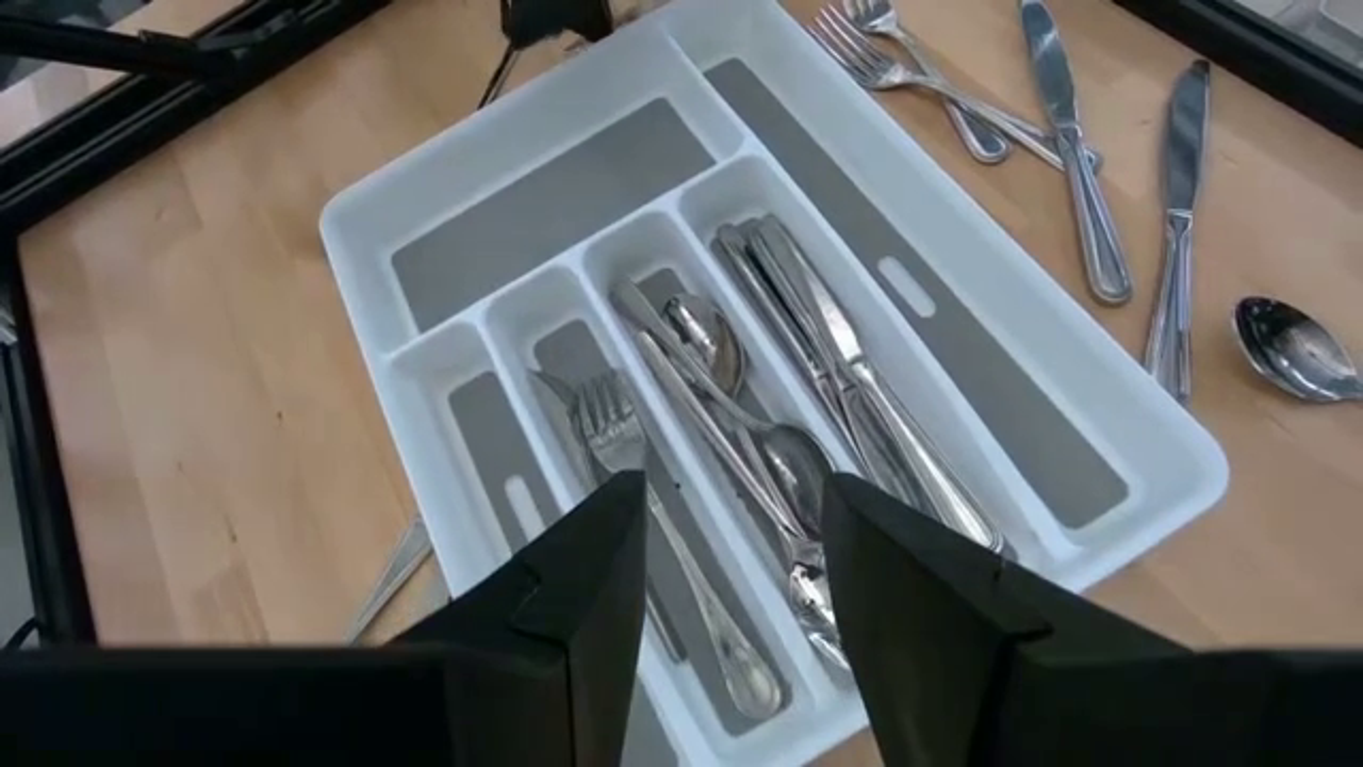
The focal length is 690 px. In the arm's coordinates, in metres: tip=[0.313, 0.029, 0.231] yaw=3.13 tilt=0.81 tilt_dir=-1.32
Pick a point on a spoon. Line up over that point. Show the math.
Spoon: pixel (1300, 358)
Where the gripper would land: (834, 625)
Gap right in the image: about 0.218 m
Gap up in the image: about 0.112 m
Image right, in the arm's axes = (cos(yaw), sin(yaw)) = (cos(3.13), sin(3.13)) = (-1.000, 0.012)
Image up, in the arm's axes = (-sin(yaw), cos(yaw)) = (-0.012, -1.000)
Move = gap right * image right + gap up * image up = 0.218 * (-1.000, 0.012) + 0.112 * (-0.012, -1.000) = (-0.219, -0.109) m
Goal = tip + move = (0.313, 0.029) + (-0.219, -0.109) = (0.094, -0.080) m
Distance to move = sqrt((-0.219)^2 + (-0.109)^2) = 0.245 m
Lined up before moving (within 0.02 m)? 0.245 >= 0.02, so no
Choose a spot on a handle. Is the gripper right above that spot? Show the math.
Handle: pixel (1104, 258)
Where the gripper would land: (834, 625)
Gap right in the image: about 0.153 m
Gap up in the image: about 0.179 m
Image right, in the arm's axes = (cos(yaw), sin(yaw)) = (cos(3.13), sin(3.13)) = (-1.000, 0.012)
Image up, in the arm's axes = (-sin(yaw), cos(yaw)) = (-0.012, -1.000)
Move = gap right * image right + gap up * image up = 0.153 * (-1.000, 0.012) + 0.179 * (-0.012, -1.000) = (-0.155, -0.177) m
Goal = tip + move = (0.313, 0.029) + (-0.155, -0.177) = (0.158, -0.148) m
Distance to move = sqrt((-0.155)^2 + (-0.177)^2) = 0.235 m
Lined up (within 0.02 m)? 0.235 >= 0.02, so no
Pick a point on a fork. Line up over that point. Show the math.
Fork: pixel (608, 422)
Where the gripper would land: (834, 625)
Gap right in the image: about -0.111 m
Gap up in the image: about 0.106 m
Image right, in the arm's axes = (cos(yaw), sin(yaw)) = (cos(3.13), sin(3.13)) = (-1.000, 0.012)
Image up, in the arm's axes = (-sin(yaw), cos(yaw)) = (-0.012, -1.000)
Move = gap right * image right + gap up * image up = -0.111 * (-1.000, 0.012) + 0.106 * (-0.012, -1.000) = (0.110, -0.107) m
Goal = tip + move = (0.313, 0.029) + (0.110, -0.107) = (0.423, -0.078) m
Distance to move = sqrt(0.110^2 + (-0.107)^2) = 0.153 m
Lined up before moving (within 0.02 m)? 0.153 >= 0.02, so no
